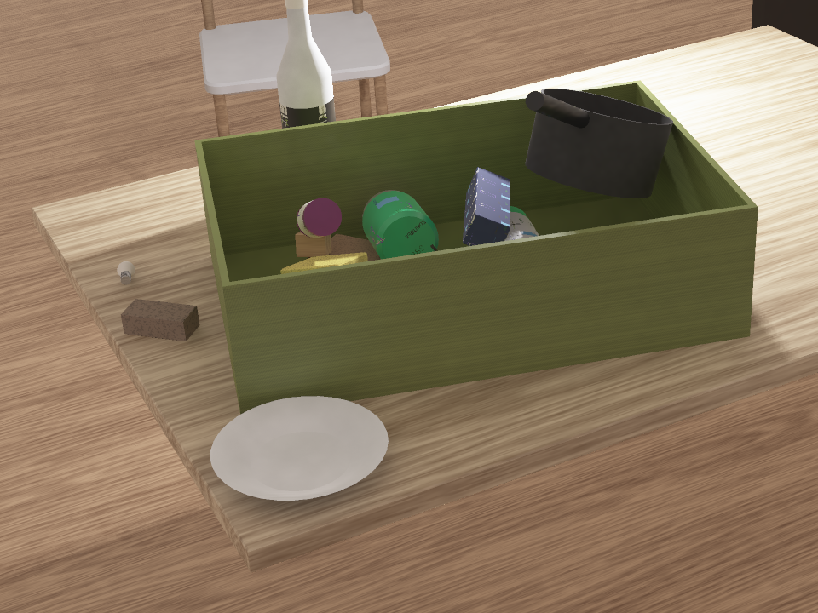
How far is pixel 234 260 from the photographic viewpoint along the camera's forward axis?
6.527 feet

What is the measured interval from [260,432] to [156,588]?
1112 millimetres

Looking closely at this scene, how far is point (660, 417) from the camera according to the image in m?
1.647

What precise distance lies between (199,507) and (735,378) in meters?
1.417

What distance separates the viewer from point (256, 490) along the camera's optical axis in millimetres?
1530

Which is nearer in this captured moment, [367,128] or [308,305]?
[308,305]

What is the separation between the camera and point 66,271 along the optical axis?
2.031 m

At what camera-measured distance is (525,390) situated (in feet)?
5.529

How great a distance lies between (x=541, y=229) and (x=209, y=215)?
1.630 feet

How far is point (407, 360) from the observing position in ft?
5.499

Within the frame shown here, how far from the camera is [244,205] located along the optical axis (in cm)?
197.6

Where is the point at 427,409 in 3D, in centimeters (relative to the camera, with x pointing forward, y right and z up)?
(166.5, 2.0, -11.4)

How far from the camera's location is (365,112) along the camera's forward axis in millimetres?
3973

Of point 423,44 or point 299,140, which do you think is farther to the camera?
point 423,44

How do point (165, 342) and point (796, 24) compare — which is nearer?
point (165, 342)

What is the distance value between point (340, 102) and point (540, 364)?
2919 millimetres

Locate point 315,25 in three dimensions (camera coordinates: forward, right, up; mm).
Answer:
(3772, -235, 708)
